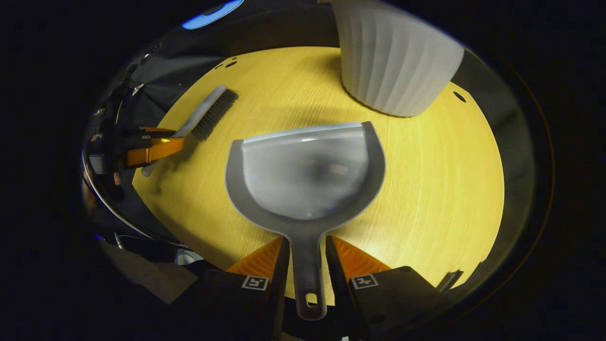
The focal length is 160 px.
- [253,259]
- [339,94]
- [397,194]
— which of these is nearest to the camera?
[253,259]

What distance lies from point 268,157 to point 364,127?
14.0 cm

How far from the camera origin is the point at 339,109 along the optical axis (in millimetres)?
221

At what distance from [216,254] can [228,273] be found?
0.502ft

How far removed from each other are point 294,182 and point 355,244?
11.7 cm

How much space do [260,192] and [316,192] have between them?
0.243 ft

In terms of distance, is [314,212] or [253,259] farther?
[314,212]

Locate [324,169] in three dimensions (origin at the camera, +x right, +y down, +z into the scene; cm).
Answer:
(2.6, -0.7, 18.9)

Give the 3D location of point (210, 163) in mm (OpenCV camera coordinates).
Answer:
(-159, -21, 223)

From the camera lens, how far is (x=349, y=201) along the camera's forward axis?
0.569 feet

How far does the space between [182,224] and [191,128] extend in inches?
7.96

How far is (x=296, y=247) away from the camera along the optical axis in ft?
0.424

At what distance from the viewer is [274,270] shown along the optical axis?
0.279 ft

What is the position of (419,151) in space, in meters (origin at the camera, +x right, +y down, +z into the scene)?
(0.178, -0.040, 0.180)

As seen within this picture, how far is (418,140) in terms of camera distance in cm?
18.5

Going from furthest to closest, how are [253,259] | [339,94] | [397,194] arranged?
[339,94] → [397,194] → [253,259]

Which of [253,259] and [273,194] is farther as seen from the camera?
[273,194]

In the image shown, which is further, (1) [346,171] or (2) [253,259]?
(1) [346,171]

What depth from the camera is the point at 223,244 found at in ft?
0.585

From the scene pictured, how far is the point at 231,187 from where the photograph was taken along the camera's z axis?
0.547ft

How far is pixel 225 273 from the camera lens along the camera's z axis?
6.8cm

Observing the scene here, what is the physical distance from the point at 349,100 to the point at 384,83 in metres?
0.088

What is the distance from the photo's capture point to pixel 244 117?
24.4 centimetres
